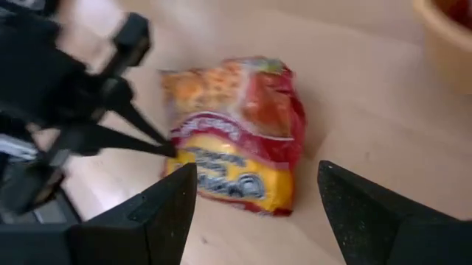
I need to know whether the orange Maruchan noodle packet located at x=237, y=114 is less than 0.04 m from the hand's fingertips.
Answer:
No
